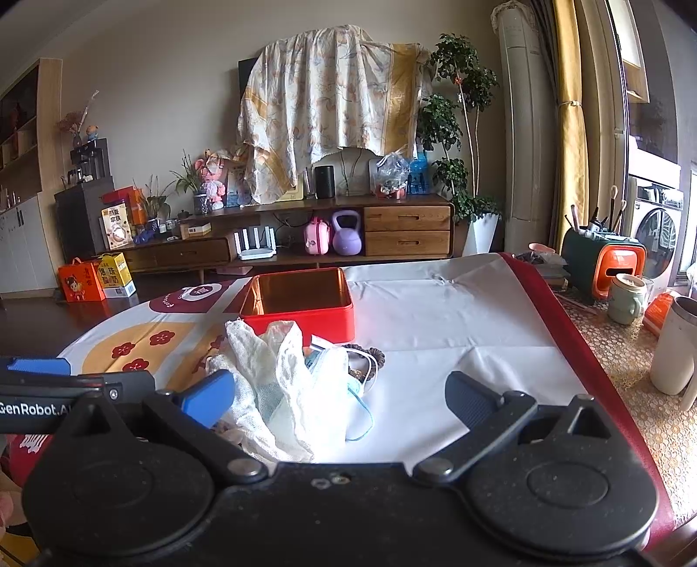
Estimate how far from the lens the point at (499, 93) is. -> Its depth is about 1.51 m.
Identify whichever of the point at (99, 229) and the face mask lies farther from the camera. -> The point at (99, 229) sits farther back.
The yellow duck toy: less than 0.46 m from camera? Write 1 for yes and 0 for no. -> No yellow duck toy in view, so I can't say.
